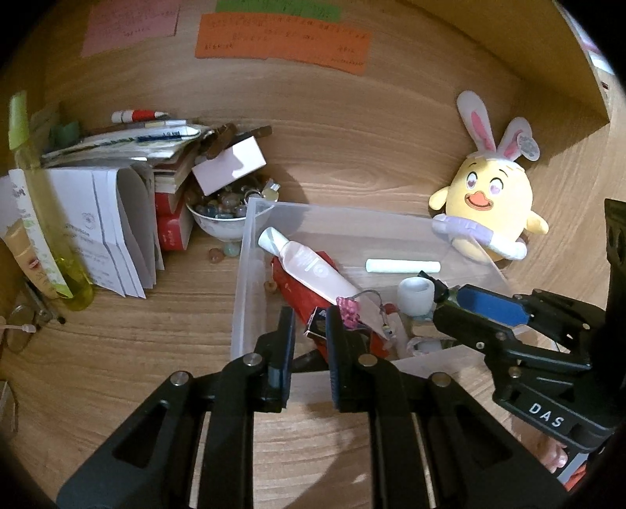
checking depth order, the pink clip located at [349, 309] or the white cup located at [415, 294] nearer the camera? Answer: pink clip
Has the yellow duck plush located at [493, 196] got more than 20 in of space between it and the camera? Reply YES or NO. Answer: NO
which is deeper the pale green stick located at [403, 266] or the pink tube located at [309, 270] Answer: pale green stick
